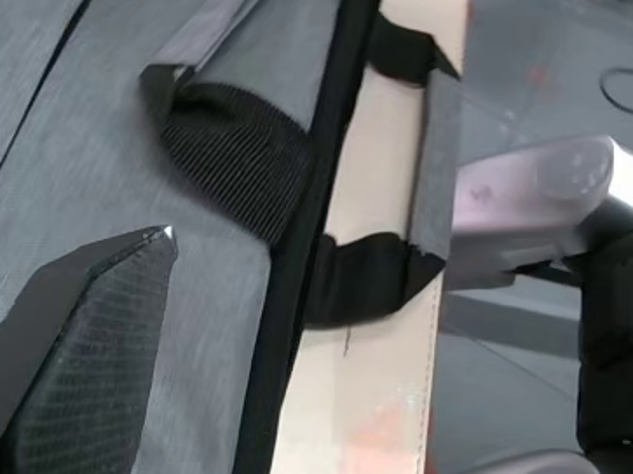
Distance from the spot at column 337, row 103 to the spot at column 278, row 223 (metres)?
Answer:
0.065 m
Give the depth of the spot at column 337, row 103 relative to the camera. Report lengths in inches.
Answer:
10.5 in
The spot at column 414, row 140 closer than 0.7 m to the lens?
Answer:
yes
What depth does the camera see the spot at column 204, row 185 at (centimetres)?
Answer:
22.5 cm
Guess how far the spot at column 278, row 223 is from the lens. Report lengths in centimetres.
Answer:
22.7 cm
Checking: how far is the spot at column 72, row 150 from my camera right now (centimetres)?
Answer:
21.7 cm
